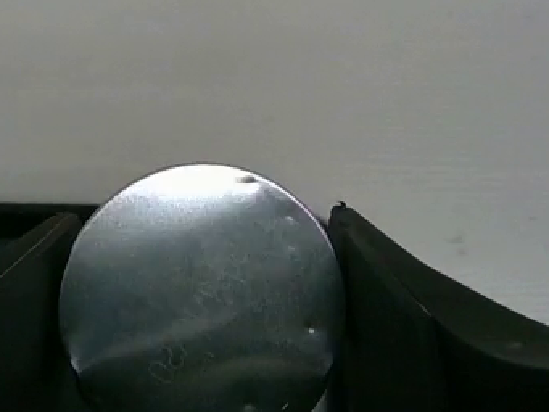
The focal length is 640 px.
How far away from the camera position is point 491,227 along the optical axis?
0.372m

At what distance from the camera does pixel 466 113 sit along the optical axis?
0.398 meters

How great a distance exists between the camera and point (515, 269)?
364 millimetres

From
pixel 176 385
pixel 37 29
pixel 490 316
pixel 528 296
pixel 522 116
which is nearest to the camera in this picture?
pixel 490 316

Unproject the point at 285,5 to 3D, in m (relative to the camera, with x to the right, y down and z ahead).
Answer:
(0.008, -0.138, 0.429)

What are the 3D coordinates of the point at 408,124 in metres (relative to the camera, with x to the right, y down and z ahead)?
(0.082, -0.051, 0.395)

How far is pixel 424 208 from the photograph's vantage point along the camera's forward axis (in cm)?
37.6

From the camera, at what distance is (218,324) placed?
0.371 feet

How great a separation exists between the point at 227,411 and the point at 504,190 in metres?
0.306

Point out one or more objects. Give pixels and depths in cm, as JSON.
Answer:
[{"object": "round metal cap", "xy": [200, 316], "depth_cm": 11.3}]

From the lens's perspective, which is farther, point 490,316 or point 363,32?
point 363,32

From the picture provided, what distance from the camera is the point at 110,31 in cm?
42.4

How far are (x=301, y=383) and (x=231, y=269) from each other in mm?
23

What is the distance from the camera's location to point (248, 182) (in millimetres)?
119

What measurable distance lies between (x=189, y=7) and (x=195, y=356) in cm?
36.1

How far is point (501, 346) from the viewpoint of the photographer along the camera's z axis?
0.239 feet

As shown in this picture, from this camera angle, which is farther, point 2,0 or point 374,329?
point 2,0

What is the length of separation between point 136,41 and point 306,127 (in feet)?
0.438
